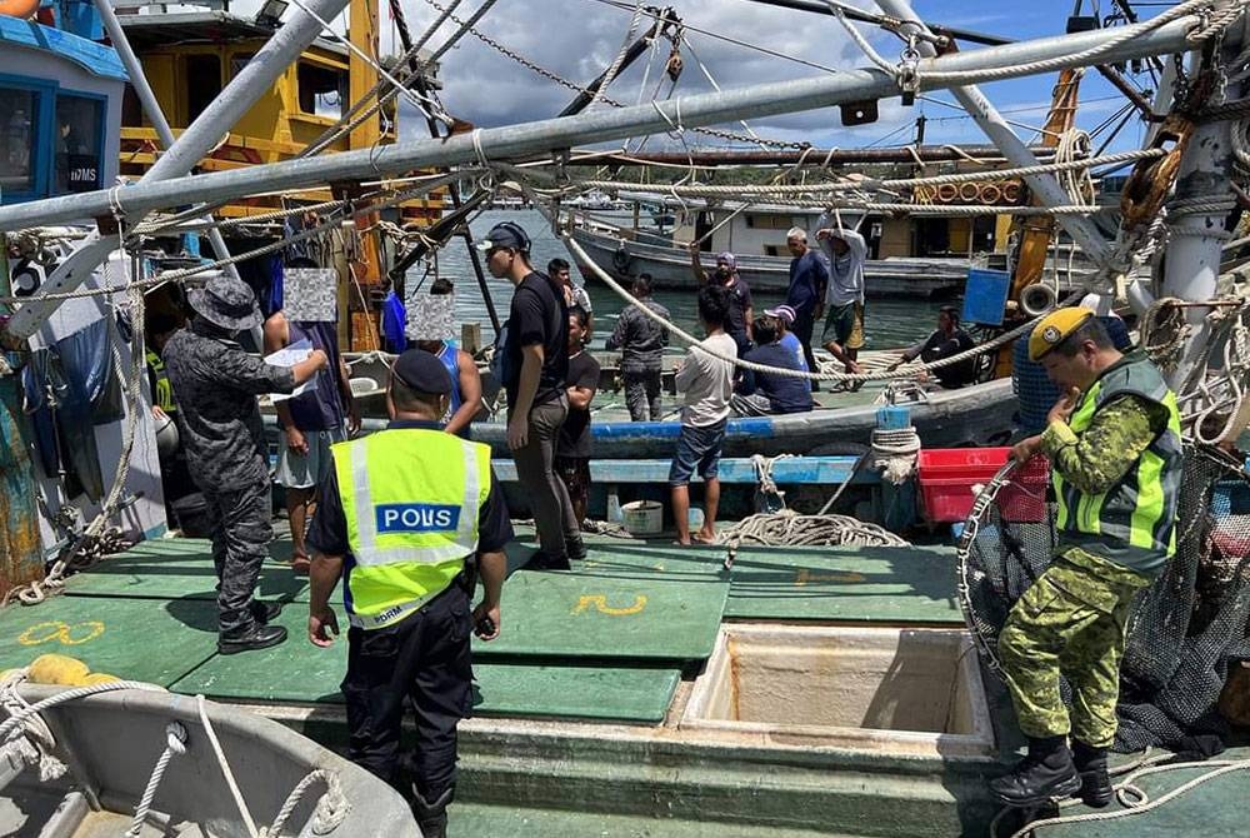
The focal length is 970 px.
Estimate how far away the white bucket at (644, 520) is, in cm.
691.0
